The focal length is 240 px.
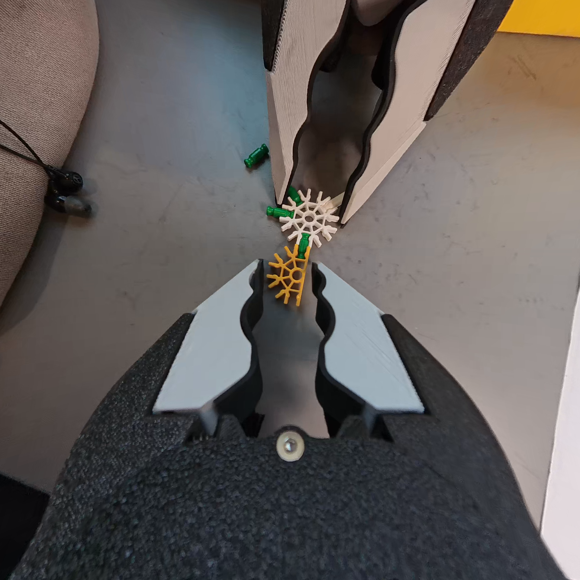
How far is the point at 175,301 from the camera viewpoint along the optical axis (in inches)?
6.03

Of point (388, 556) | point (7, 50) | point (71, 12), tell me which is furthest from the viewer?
point (71, 12)

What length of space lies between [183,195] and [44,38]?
0.361 feet

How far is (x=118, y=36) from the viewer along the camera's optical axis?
0.540ft

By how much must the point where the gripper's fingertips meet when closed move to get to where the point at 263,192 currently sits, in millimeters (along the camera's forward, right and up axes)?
(9, -17, 51)

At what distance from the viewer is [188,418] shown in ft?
0.198

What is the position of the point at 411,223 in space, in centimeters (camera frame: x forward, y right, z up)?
(16.5, 8.3, 4.5)

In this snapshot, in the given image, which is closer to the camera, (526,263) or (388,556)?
(388,556)

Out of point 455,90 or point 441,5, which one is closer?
point 441,5

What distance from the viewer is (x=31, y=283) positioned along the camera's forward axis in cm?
14.9

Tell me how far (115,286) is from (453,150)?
0.801 ft

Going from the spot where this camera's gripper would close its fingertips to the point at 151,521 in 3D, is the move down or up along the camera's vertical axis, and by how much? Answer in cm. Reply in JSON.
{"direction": "down", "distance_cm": 5.4}

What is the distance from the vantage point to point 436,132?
171mm

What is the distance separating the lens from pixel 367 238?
0.163 meters

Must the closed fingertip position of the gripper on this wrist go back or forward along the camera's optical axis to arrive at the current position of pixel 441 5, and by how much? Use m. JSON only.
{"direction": "back", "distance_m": 0.057}

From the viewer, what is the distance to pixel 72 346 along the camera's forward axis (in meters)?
0.147

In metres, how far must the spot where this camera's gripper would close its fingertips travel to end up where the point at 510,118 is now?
0.193

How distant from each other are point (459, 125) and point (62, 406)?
31.7cm

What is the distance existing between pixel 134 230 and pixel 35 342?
0.291 feet

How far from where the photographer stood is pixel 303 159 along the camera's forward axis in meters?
0.165

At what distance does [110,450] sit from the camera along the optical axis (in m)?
0.055

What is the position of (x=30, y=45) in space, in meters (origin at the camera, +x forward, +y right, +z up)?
(0.134, -0.143, 0.135)

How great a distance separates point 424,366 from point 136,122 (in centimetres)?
21.4

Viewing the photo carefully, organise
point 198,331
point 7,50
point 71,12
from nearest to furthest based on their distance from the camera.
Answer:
point 198,331, point 7,50, point 71,12

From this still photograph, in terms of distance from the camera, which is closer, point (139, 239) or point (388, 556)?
point (388, 556)

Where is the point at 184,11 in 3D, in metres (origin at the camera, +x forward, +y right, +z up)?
(0.169, -0.073, 0.193)

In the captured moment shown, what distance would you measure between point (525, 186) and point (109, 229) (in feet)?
0.926
